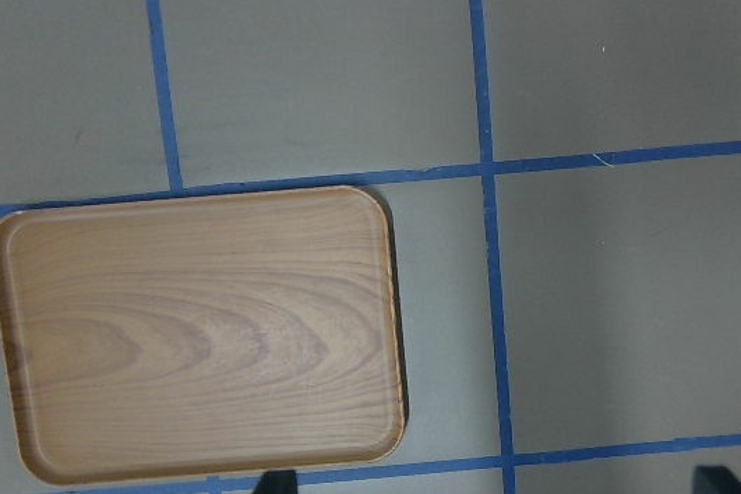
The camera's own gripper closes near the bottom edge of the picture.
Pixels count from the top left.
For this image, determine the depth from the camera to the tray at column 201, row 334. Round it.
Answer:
52 cm
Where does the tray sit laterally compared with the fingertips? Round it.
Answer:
left: 21 cm
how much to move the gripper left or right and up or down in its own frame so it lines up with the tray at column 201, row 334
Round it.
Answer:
left: 21 cm, down: 5 cm
